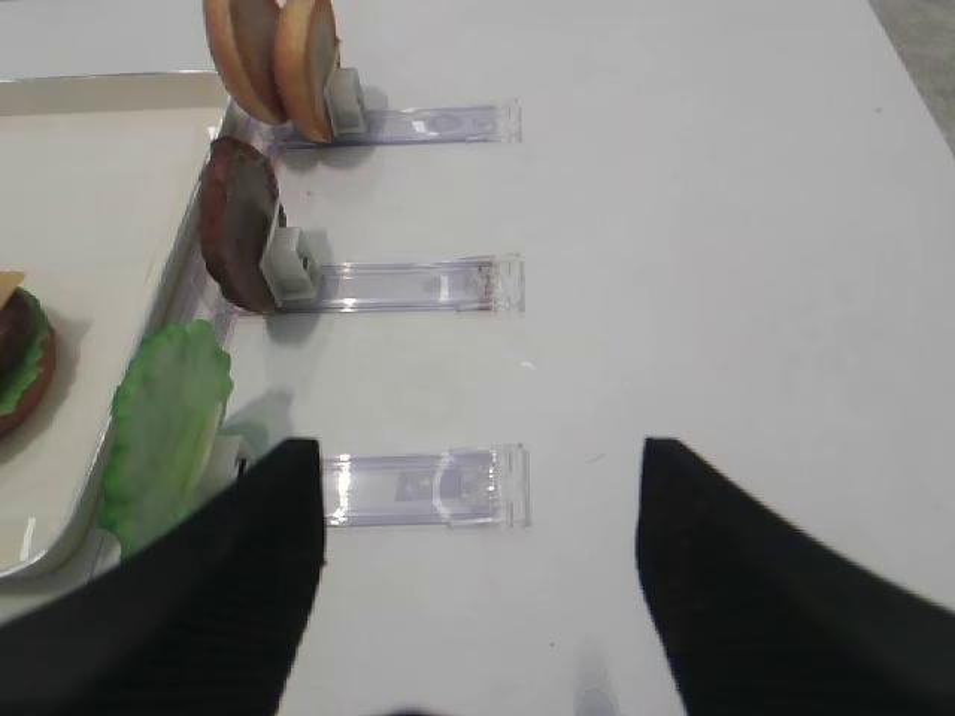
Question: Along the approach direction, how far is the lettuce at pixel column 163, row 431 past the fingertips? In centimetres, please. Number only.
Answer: 14.9

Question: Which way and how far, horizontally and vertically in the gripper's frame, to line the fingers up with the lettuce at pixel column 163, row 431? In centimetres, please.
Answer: left: 12.3, then down: 7.3

